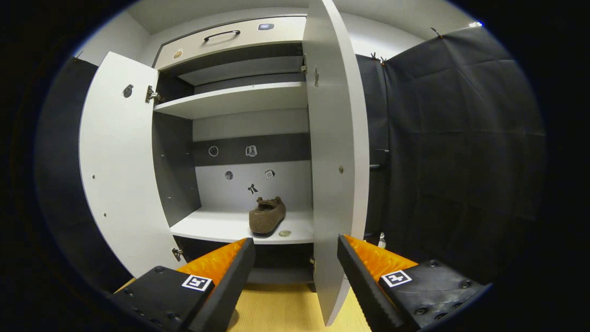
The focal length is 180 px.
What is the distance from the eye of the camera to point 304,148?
2.285 ft

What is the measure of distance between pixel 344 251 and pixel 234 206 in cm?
68.1

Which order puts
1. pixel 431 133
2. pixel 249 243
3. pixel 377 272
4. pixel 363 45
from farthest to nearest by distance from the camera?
pixel 363 45 > pixel 431 133 > pixel 249 243 > pixel 377 272

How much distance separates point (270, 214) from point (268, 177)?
0.261m

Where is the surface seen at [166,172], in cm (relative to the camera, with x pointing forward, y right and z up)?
(45.8, -42.9, -2.6)

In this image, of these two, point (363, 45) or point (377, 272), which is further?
point (363, 45)

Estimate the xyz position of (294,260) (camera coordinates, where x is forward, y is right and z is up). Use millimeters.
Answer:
(559, 0, -401)

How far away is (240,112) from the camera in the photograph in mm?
671

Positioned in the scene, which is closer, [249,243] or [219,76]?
[249,243]

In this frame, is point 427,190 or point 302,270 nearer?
point 302,270

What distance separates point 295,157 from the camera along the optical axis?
27.56 inches

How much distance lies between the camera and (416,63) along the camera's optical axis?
2.218 feet

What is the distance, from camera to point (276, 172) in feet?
2.310

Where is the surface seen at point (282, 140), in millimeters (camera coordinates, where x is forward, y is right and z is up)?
(691, -50, 115)

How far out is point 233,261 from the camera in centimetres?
9.8

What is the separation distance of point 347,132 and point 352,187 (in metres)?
0.058

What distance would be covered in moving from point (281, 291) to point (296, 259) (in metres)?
0.167

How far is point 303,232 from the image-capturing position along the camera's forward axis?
18.31 inches

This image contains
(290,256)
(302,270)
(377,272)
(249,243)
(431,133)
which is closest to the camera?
(377,272)

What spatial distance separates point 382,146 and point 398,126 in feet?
0.647

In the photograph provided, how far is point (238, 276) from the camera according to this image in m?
0.089

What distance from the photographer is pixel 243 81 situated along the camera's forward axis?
603 millimetres

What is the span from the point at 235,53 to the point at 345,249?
21.35 inches
